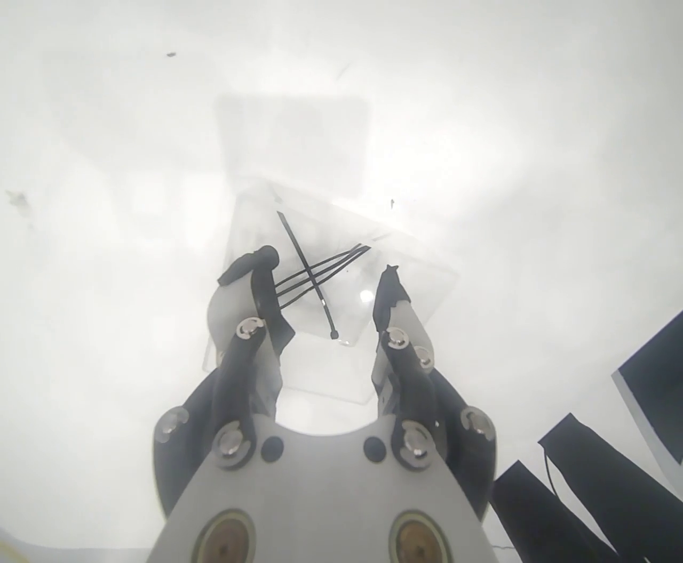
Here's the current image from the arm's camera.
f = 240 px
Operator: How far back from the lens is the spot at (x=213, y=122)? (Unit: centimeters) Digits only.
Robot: 11
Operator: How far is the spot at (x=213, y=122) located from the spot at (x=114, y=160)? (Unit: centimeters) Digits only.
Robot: 5
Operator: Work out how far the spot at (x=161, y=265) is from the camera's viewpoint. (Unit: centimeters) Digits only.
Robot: 14
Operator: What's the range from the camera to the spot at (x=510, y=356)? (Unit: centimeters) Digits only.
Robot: 19
